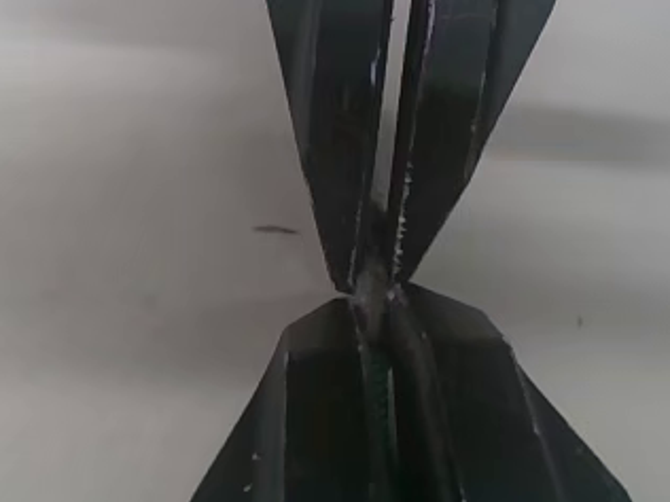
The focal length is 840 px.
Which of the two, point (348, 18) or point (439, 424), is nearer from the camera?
point (439, 424)

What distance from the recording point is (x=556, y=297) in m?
0.112

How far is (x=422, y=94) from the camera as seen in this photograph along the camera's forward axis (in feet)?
0.311

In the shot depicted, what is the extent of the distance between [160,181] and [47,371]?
3.5 centimetres

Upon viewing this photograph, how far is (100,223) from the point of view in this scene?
4.55 inches

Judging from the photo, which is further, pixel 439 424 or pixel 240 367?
pixel 240 367

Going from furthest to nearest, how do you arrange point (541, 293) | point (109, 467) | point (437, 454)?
point (541, 293) > point (109, 467) > point (437, 454)

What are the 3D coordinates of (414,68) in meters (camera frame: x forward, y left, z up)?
(0.096, -0.009, 0.021)

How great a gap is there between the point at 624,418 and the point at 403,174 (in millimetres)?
40

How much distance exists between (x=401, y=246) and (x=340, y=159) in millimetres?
14

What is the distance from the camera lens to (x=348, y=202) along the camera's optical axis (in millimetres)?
99

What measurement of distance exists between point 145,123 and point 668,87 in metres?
0.092

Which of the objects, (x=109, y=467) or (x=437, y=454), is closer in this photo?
(x=437, y=454)

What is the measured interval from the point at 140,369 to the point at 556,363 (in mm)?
51

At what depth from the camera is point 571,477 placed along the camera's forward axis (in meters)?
0.067

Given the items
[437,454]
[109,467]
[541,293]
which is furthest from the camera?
[541,293]

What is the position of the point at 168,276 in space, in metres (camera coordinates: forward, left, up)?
(0.110, 0.022, -0.003)

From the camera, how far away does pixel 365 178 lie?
9.7 cm

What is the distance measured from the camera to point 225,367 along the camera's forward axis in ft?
0.330

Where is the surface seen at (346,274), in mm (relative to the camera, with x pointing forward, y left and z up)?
(104, -1, -3)

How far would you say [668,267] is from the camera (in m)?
0.119

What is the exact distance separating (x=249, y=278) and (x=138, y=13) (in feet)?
0.223

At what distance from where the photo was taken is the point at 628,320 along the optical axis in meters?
0.112
